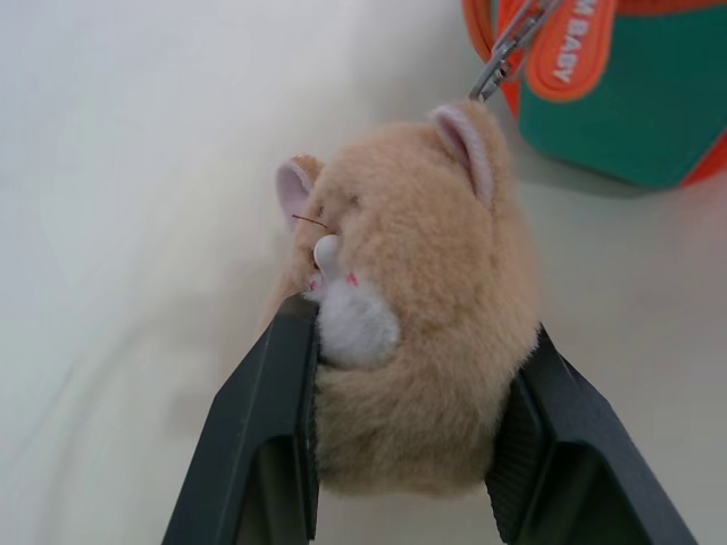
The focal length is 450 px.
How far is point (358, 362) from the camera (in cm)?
7.0
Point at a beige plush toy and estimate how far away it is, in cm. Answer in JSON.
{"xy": [414, 342], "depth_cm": 6.8}
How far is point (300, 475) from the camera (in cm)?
6.0
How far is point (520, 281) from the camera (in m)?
0.071
